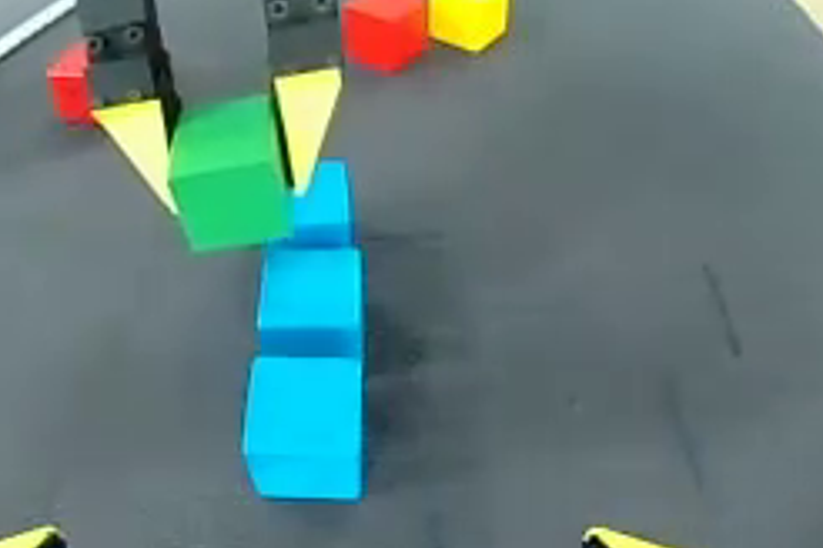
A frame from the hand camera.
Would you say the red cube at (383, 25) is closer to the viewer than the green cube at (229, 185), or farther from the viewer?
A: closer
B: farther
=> B
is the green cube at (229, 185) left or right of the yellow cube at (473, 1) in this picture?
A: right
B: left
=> B
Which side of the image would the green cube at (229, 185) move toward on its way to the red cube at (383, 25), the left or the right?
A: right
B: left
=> A
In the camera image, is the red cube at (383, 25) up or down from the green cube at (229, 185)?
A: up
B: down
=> A
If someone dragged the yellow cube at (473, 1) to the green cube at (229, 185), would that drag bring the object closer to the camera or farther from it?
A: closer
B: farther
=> A
